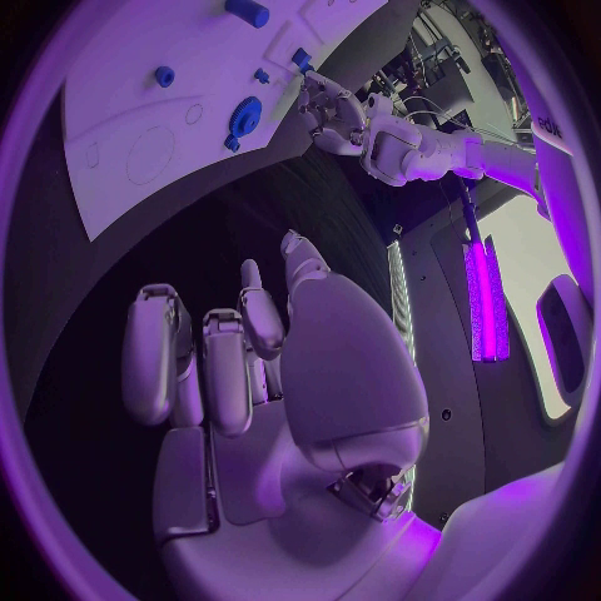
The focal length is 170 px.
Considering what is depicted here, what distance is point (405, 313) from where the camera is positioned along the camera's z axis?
1.68 m

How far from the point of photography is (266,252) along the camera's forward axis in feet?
2.01

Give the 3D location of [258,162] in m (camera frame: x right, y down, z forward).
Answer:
(-0.106, -0.315, 0.416)

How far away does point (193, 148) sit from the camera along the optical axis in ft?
0.56

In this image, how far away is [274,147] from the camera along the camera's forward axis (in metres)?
0.41

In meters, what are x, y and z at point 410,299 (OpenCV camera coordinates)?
(1.325, 0.000, 1.702)

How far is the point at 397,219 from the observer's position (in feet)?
7.14

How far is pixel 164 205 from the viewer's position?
21.4cm

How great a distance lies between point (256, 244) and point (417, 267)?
6.923 feet

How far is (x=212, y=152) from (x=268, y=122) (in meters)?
0.14

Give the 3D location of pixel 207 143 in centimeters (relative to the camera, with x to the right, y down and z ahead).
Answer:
(-13.0, -18.4, 18.7)

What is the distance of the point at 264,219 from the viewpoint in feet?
2.08

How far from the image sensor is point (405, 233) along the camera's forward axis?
7.380 ft

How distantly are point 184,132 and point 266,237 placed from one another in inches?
19.35

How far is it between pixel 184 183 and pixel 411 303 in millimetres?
2094

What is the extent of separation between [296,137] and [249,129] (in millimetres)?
332

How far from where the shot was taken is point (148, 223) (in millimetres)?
200
